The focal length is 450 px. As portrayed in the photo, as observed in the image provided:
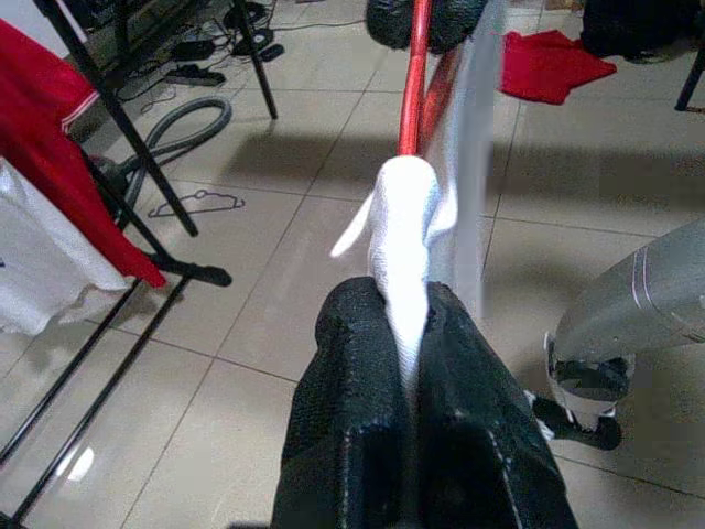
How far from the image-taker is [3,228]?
0.761 meters

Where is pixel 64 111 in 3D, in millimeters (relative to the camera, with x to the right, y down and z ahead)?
(-494, -263, 753)

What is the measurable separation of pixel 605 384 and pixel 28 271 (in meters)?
0.980

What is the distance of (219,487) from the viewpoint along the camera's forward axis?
2.857ft

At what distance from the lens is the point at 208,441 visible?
3.059ft

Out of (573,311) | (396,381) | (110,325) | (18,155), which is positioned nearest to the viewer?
(396,381)

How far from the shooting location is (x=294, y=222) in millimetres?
1252

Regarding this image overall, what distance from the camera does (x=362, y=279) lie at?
0.265 feet

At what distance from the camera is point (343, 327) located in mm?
70

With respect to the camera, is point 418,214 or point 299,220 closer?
point 418,214

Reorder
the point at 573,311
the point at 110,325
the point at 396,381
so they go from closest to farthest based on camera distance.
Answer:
the point at 396,381 < the point at 573,311 < the point at 110,325

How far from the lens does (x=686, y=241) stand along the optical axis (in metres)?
0.374

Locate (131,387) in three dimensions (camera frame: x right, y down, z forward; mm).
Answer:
(-516, 279, 1029)

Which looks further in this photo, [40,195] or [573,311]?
[40,195]

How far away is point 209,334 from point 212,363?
0.251 ft

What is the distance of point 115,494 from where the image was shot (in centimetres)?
88.3

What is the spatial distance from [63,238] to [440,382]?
933mm

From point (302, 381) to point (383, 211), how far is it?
3.3 cm

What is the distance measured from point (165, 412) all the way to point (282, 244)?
49.8 cm

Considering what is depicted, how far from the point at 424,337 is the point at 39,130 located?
2.938ft

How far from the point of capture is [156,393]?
1009mm

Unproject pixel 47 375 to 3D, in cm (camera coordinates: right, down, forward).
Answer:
(-75.3, 26.6, 109.0)

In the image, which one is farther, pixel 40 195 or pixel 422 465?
pixel 40 195
